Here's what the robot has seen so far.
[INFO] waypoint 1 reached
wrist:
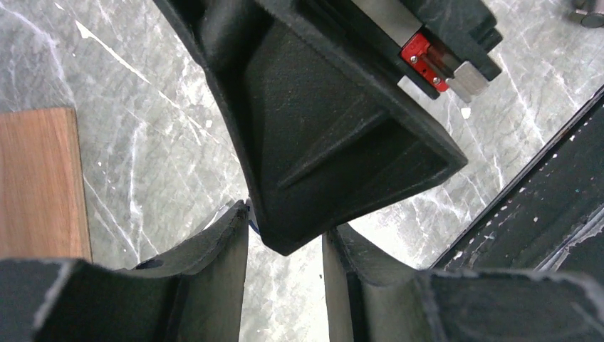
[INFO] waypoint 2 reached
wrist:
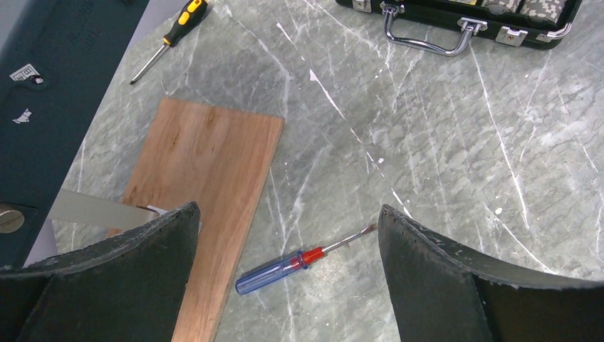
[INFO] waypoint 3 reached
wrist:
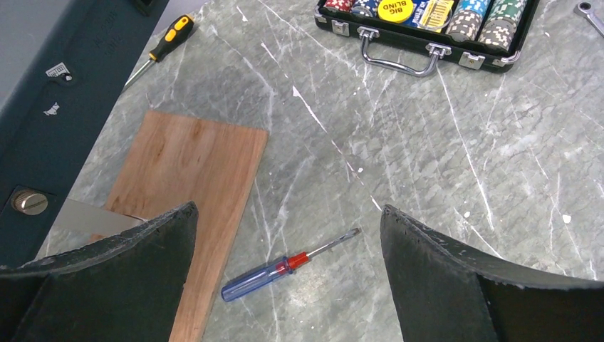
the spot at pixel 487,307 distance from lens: 6.3 centimeters
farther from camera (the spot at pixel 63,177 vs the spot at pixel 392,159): the spot at pixel 392,159
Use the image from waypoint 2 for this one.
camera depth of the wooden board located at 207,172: 44.6 centimeters
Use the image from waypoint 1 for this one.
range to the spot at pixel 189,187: 31.4 centimeters
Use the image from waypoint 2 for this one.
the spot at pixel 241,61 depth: 49.8 centimeters
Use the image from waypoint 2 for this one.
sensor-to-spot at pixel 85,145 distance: 54.8 centimeters
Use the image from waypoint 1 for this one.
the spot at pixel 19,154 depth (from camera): 31.7 centimeters
